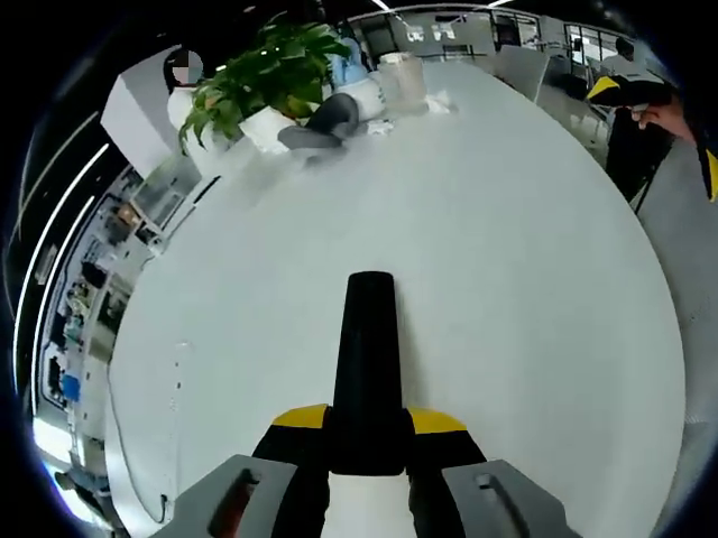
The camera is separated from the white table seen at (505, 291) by 17 centimetres.
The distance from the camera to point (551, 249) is 17 centimetres.
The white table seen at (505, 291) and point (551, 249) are 7 centimetres apart.
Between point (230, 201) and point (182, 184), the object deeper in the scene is point (182, 184).
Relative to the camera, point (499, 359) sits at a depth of 14 centimetres.
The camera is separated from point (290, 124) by 37 centimetres.
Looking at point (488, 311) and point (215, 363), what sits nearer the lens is point (488, 311).
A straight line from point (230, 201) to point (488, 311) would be 51 centimetres long.
